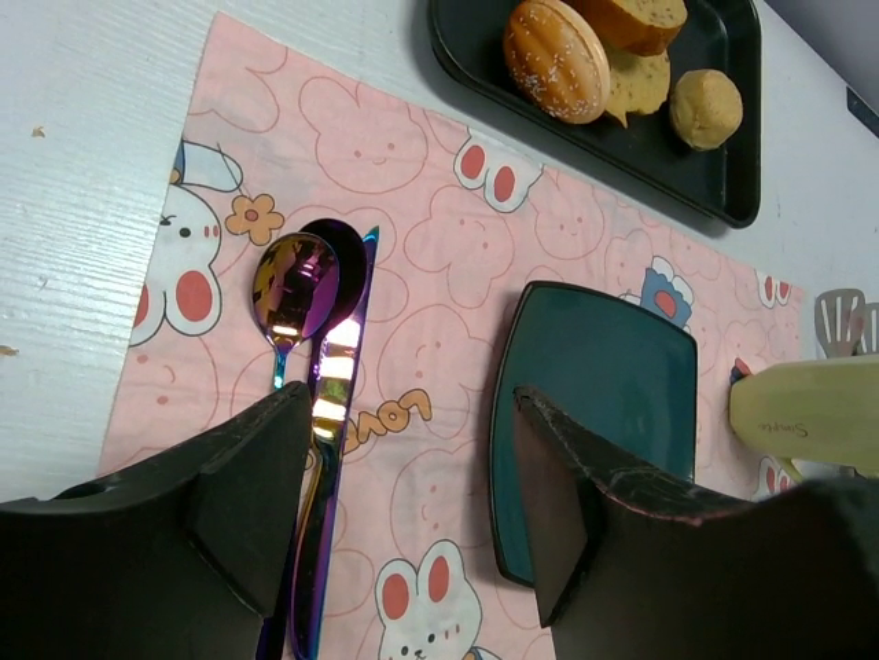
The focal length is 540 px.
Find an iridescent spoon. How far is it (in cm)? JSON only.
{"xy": [297, 271], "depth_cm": 23.5}
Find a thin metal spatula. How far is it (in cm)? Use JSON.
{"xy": [841, 308], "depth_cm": 58.4}
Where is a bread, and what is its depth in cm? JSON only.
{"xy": [554, 54], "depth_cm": 31.6}
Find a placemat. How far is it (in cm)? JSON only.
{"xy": [291, 143], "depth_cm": 27.3}
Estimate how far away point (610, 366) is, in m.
0.35
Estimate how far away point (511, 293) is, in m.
0.34
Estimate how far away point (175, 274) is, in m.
0.24
